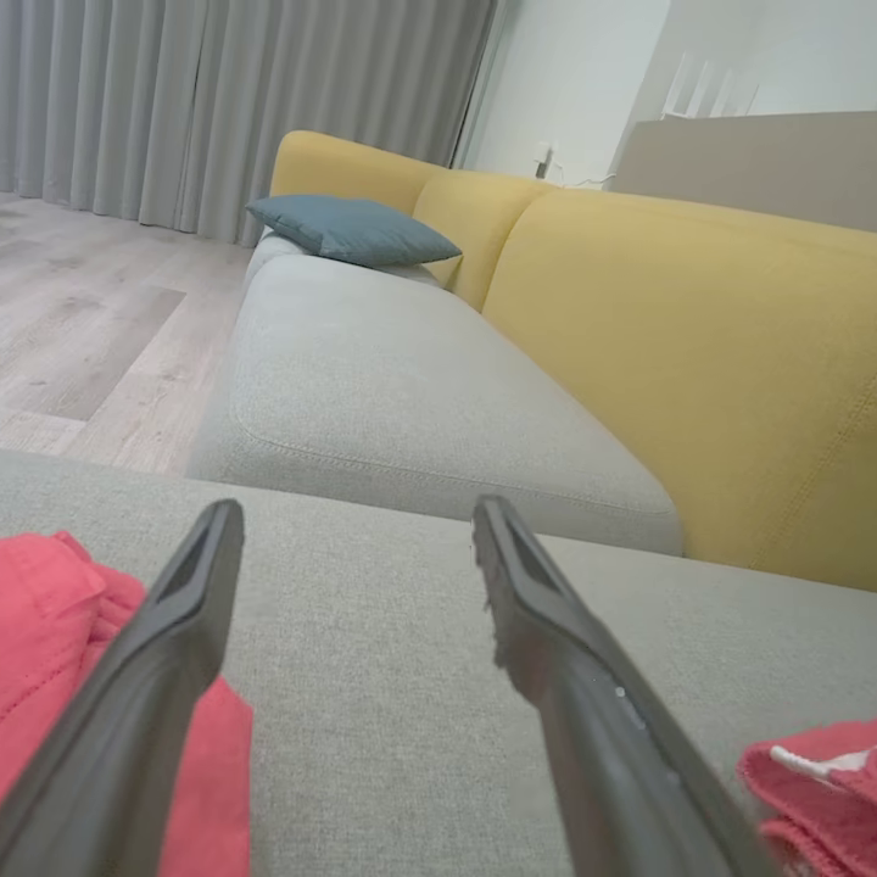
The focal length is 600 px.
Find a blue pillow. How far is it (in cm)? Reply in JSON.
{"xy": [351, 229], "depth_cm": 160.4}
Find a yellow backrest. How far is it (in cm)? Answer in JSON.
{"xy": [833, 373], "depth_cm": 58.9}
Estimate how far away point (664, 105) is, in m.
1.61
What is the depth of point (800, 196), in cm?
103.5
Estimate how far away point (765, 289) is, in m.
0.70
